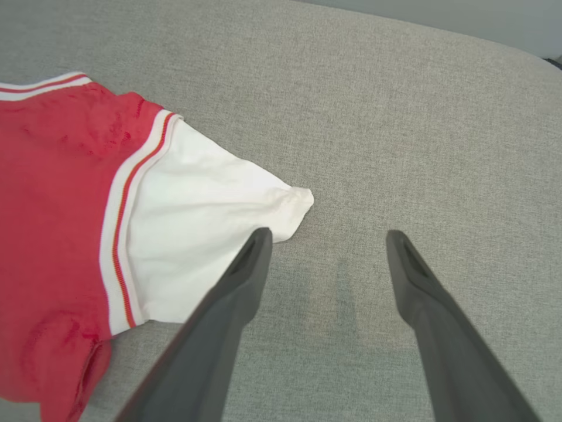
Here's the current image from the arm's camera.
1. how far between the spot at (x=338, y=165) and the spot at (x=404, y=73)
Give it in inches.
4.3 in
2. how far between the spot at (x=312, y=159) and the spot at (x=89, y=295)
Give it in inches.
6.7 in
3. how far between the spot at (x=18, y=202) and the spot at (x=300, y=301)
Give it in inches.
7.9 in
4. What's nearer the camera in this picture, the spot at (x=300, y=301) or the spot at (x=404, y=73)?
The spot at (x=300, y=301)
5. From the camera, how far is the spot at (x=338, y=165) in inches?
8.6 in
